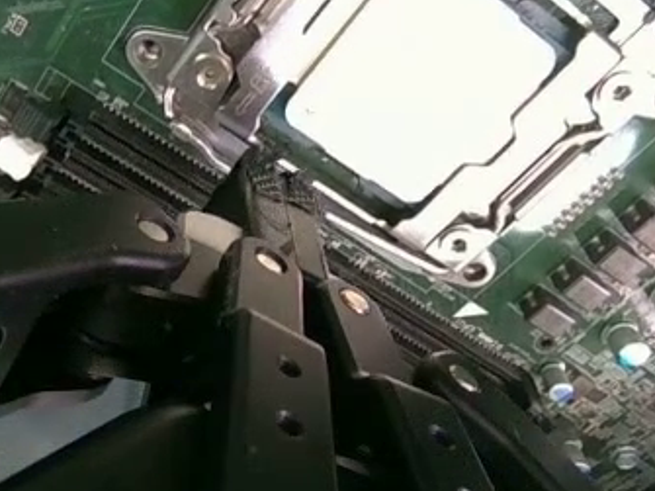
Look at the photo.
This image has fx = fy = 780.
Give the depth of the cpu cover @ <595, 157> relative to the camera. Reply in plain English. 0.181m, roughly.
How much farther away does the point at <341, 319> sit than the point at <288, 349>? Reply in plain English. 0.022m.
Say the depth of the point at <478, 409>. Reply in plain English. I'd say 0.114m.
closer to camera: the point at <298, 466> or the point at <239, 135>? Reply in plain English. The point at <298, 466> is in front.
